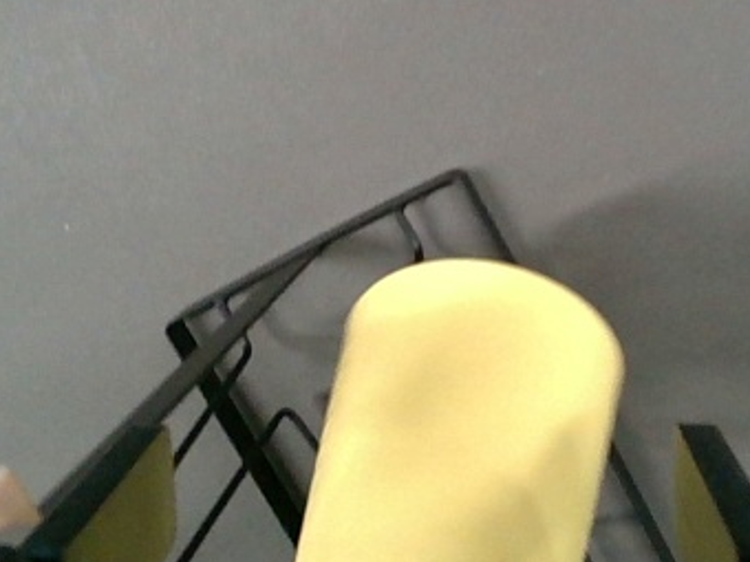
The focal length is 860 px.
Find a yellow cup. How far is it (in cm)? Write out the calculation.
Location: (468, 428)
Edge pixels: (321, 452), (593, 511)
Apparent span = √((593 - 321)² + (511 - 452)²) = 278 px
Physical span ≈ 6.3 cm
Distance = focal length × physical span / apparent span = 860 × 6.3 / 278 = 19.5 cm
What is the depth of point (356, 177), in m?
0.31
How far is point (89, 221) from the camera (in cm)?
33.1
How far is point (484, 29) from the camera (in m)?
0.29
